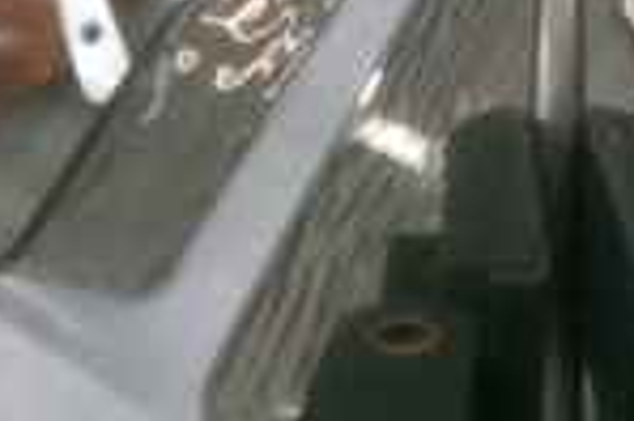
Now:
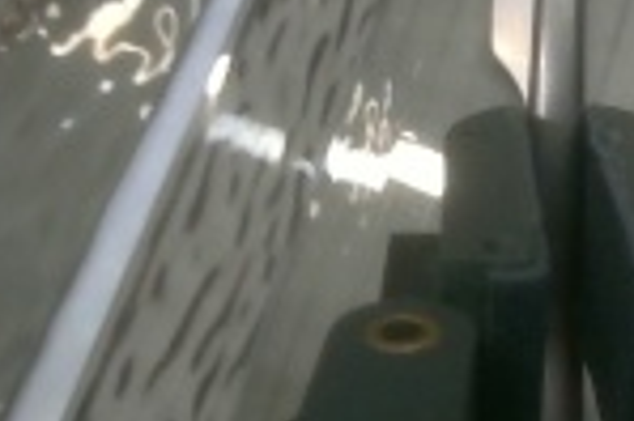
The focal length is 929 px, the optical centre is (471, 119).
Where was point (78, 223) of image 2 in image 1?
[258, 106]
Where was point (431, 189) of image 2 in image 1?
hidden
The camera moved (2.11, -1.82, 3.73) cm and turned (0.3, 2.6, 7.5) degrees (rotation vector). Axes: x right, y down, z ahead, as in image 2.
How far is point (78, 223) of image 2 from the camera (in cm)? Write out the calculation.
Match in image 1: (258, 106)
Lens distortion: small
Corrected for the turn = (258, 106) rotated by (-0.3, -2.6, -7.5) degrees = (214, 142)
Parallax in x = 214 − 78 = 136 px
Pixels from centre = 214 − 471 = -257 px
Depth = (focal length × move right − pixels from centre × move ahead) ÷ parallax = (929 × 2.11 − (-257) × 3.73) ÷ 136 = (1960.19 − (-958.61)) ÷ 136 = 2918.8 ÷ 136 = 21.5 cm
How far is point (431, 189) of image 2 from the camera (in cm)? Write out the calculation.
Match in image 1: hidden, so can't triangulate
Depth by eye ≈ 22.3 cm
